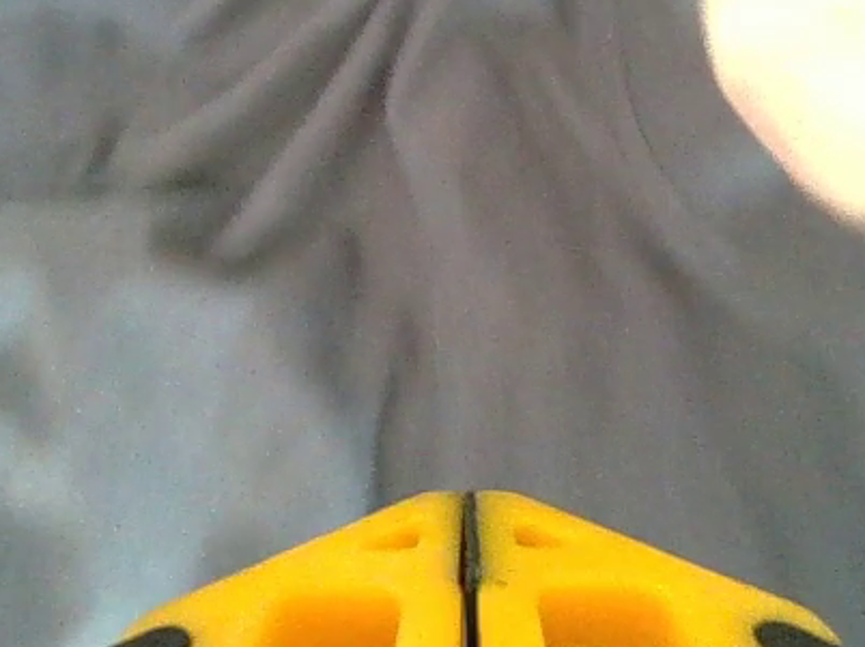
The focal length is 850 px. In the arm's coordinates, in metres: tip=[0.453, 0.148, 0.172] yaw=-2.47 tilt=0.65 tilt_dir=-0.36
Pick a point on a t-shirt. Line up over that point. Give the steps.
T-shirt: at (317, 237)
Where the gripper would land: (670, 382)
Offset right in the image ≈ -0.117 m
Offset up in the image ≈ 0.046 m
Image right, in the arm's axes = (cos(yaw), sin(yaw)) = (cos(-2.47), sin(-2.47)) = (-0.783, -0.622)
Image up, in the arm's axes = (-sin(yaw), cos(yaw)) = (0.622, -0.783)
Move = offset right × image right + offset up × image up = -0.117 × (-0.783, -0.622) + 0.046 × (0.622, -0.783) = (0.120, 0.037) m
Goal = tip + move = (0.453, 0.148) + (0.120, 0.037) = (0.573, 0.185) m
Distance to move = √(0.120² + 0.037²) = 0.126 m
Already lined up (within 0.02 m)? 0.126 ≥ 0.02, so no
